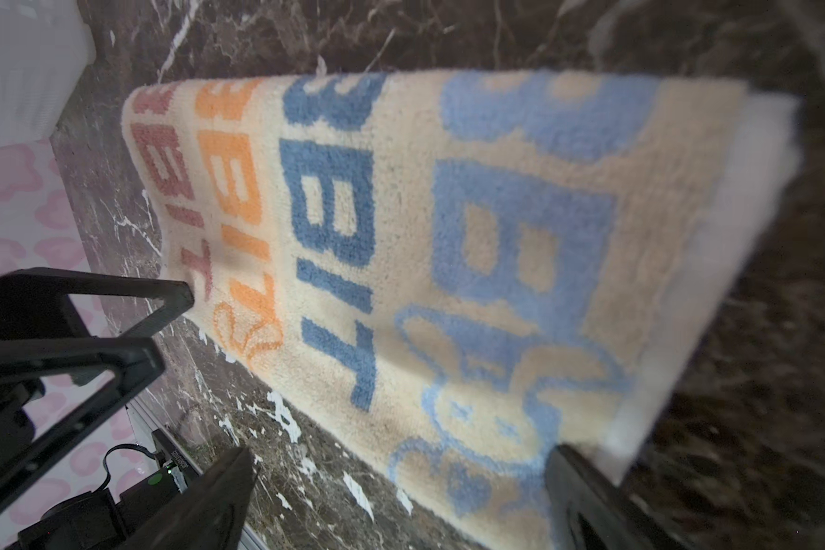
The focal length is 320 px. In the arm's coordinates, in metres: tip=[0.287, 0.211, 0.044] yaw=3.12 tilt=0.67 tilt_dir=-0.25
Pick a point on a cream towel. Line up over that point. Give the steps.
Cream towel: at (437, 245)
Where the gripper would land: (438, 415)
Error right in the image ≈ -0.001 m
Error up in the image ≈ 0.057 m
Image right, in the arm's axes = (cos(yaw), sin(yaw)) = (cos(3.12), sin(3.12)) = (-1.000, 0.022)
Image up, in the arm's axes = (-sin(yaw), cos(yaw)) = (-0.022, -1.000)
Move = error right · image right + error up · image up = -0.001 · (-1.000, 0.022) + 0.057 · (-0.022, -1.000) = (0.000, -0.057) m
Goal = tip + move = (0.287, 0.211) + (0.000, -0.057) = (0.287, 0.154) m
Distance to move = √(0.000² + (-0.057)²) = 0.057 m
Lined up before the move (within 0.02 m)? 0.057 ≥ 0.02, so no
